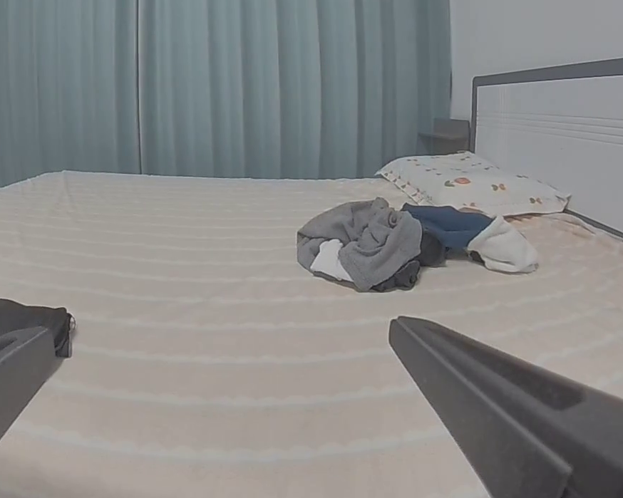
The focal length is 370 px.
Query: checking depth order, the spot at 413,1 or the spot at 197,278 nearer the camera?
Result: the spot at 197,278
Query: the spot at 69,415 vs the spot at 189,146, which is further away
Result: the spot at 189,146
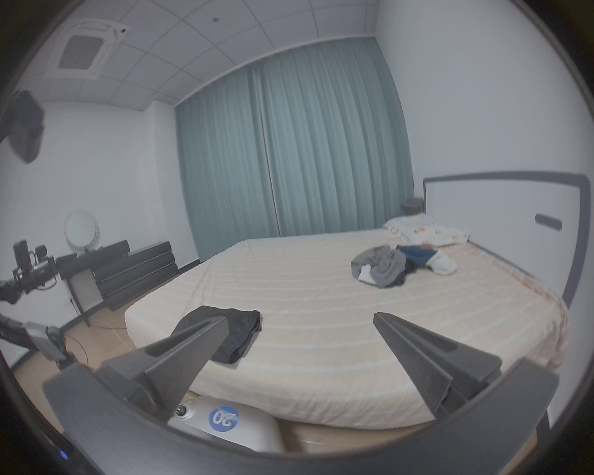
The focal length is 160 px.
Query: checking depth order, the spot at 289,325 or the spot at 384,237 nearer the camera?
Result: the spot at 289,325
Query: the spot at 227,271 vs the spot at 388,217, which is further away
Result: the spot at 388,217
